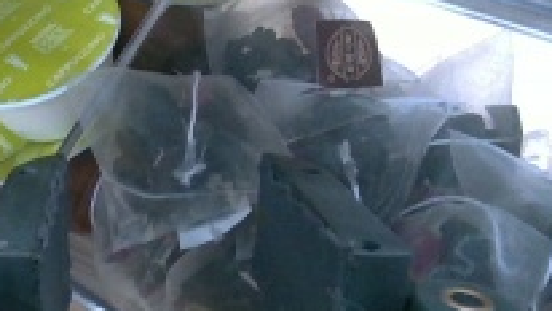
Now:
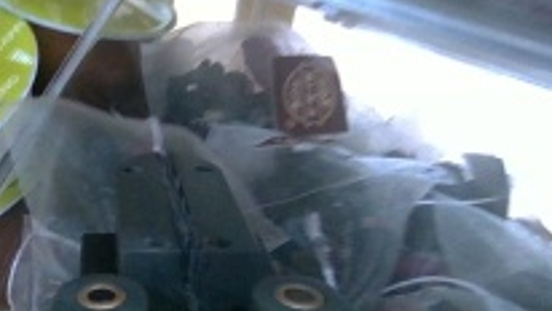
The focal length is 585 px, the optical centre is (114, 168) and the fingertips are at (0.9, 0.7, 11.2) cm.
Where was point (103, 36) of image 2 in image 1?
[172, 3]
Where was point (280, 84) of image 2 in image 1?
[322, 45]
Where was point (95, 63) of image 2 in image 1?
[165, 28]
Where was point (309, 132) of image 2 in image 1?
[348, 86]
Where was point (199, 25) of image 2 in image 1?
out of view
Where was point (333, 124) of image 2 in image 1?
[369, 79]
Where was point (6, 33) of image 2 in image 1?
[94, 0]
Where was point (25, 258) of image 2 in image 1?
[100, 195]
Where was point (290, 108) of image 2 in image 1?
[331, 65]
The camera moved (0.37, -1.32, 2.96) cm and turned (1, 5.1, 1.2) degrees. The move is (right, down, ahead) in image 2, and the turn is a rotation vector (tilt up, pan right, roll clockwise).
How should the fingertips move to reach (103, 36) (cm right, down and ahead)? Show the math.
In image 1: (172, 3)
Lens distortion: small
Without the rotation = (172, 3) rotated by (-1, -5.1, -1.2) degrees = (116, 14)
Shift in y = 14 - 36 = -22 px
Pixels from centre = 14 - 168 = -154 px
Depth = (focal length * move down - pixels from centre * move ahead) / shift = (585 * (-1.32) - (-154) * 2.96) / (-22) = (-772.2 - (-455.84)) / (-22) = -316.36 / (-22) = 14.4 cm
Right of the camera = (x - centre x) * depth / focal length = (103 - 114) * 14.4 / 585 = -0.3 cm
Down from the camera = (y - centre y) * depth / focal length = (36 - 168) * 14.4 / 585 = -3.2 cm
Offset = (right, down, depth) - fingertips = (-0.3, -3.2, 14.4) - (0.9, 0.7, 11.2) = (-1.2, -3.9, 3.2) cm
Between the fingers? no
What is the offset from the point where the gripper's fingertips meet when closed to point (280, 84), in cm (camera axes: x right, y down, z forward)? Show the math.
In image 1: (322, 45)
Lens distortion: small
Without the rotation = (322, 45) rotated by (-1, -5.1, -1.2) degrees = (262, 55)
Shift in y = 55 - 84 = -29 px
Pixels from centre = 55 - 168 = -113 px
Depth = (focal length * move down - pixels from centre * move ahead) / shift = (585 * (-1.32) - (-113) * 2.96) / (-29) = (-772.2 - (-334.48)) / (-29) = -437.72 / (-29) = 15.1 cm
Right of the camera = (x - centre x) * depth / focal length = (280 - 114) * 15.1 / 585 = 4.3 cm
Down from the camera = (y - centre y) * depth / focal length = (84 - 168) * 15.1 / 585 = -2.2 cm
Offset = (right, down, depth) - fingertips = (4.3, -2.2, 15.1) - (0.9, 0.7, 11.2) = (3.4, -2.9, 3.9) cm
Between the fingers? no
